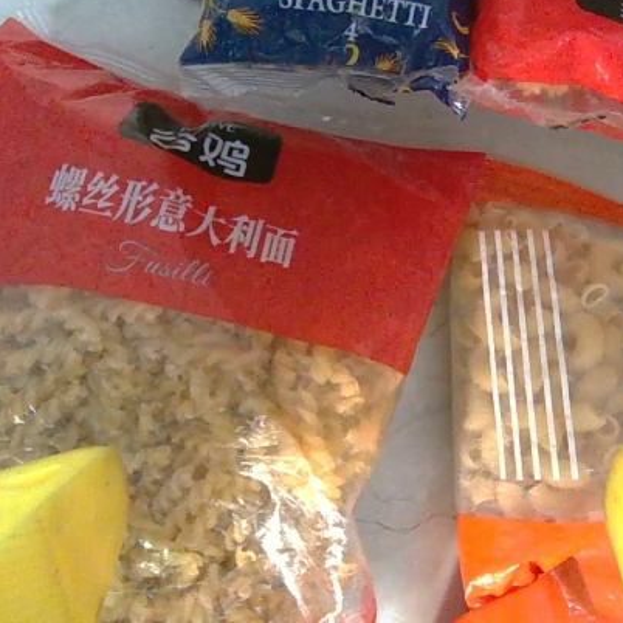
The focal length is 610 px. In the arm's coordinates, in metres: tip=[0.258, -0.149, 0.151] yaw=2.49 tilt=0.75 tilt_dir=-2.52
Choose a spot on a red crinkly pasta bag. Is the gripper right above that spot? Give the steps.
Red crinkly pasta bag: pixel (592, 34)
Where the gripper would land: (284, 449)
Gap right in the picture: about 0.069 m
Gap up in the picture: about 0.106 m
Picture right, in the arm's axes = (cos(yaw), sin(yaw)) = (cos(2.49), sin(2.49)) = (-0.795, 0.606)
Picture up, in the arm's axes = (-sin(yaw), cos(yaw)) = (-0.606, -0.795)
Move = gap right * picture right + gap up * picture up = 0.069 * (-0.795, 0.606) + 0.106 * (-0.606, -0.795) = (-0.119, -0.042) m
New position = tip + move = (0.258, -0.149) + (-0.119, -0.042) = (0.139, -0.191) m
Length of the move = sqrt((-0.119)^2 + (-0.042)^2) = 0.126 m
Lined up (within 0.02 m)? 0.126 >= 0.02, so no
